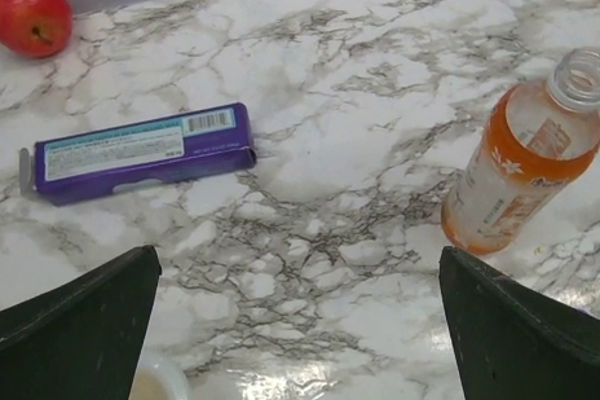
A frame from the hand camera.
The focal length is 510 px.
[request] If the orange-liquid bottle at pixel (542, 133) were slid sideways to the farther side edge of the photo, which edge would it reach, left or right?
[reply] left
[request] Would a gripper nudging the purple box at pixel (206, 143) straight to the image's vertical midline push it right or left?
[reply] right
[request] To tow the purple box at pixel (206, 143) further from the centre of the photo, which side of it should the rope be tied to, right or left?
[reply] left
